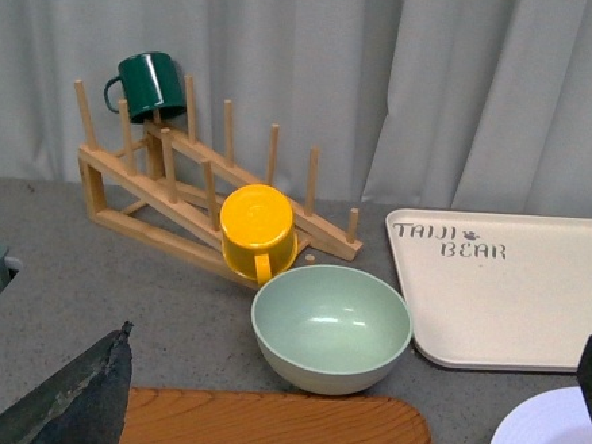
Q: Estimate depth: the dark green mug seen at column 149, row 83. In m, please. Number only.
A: 0.651
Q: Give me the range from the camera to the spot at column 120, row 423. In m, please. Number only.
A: 0.093
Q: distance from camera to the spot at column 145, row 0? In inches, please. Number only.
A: 25.6
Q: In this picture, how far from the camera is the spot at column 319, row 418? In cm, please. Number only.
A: 41.7
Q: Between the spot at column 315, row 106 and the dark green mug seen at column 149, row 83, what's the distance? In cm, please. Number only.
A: 20.3
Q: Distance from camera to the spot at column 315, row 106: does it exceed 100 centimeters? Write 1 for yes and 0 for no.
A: 0
